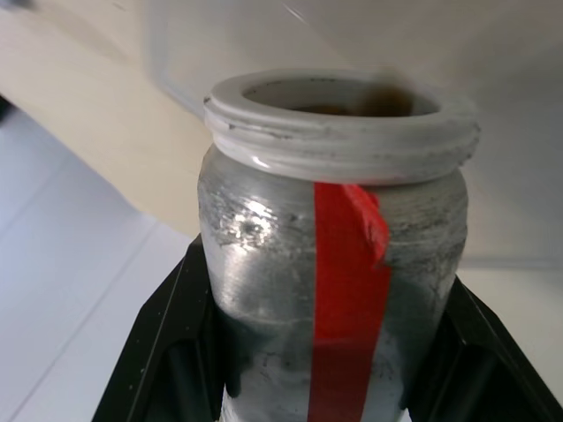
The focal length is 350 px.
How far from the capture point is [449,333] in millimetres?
61

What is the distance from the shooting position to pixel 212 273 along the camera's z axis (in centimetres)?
6.2

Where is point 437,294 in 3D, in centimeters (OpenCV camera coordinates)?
(2.6, 1.4, 5.8)

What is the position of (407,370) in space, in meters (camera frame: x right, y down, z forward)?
(0.023, 0.029, 0.062)

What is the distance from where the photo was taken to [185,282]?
0.067 m

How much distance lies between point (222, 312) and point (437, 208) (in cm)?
4.1

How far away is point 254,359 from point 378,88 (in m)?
0.055

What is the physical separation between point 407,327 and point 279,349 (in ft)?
0.071

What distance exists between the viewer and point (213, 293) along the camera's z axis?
0.064m

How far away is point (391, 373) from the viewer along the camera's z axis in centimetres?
6.1

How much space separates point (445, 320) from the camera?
0.206ft

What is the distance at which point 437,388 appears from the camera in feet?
0.207

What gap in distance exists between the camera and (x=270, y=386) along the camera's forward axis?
6.2 centimetres

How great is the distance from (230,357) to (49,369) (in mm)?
942

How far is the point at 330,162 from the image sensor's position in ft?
0.168

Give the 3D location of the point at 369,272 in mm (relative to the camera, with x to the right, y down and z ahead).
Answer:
(14, 9, 54)
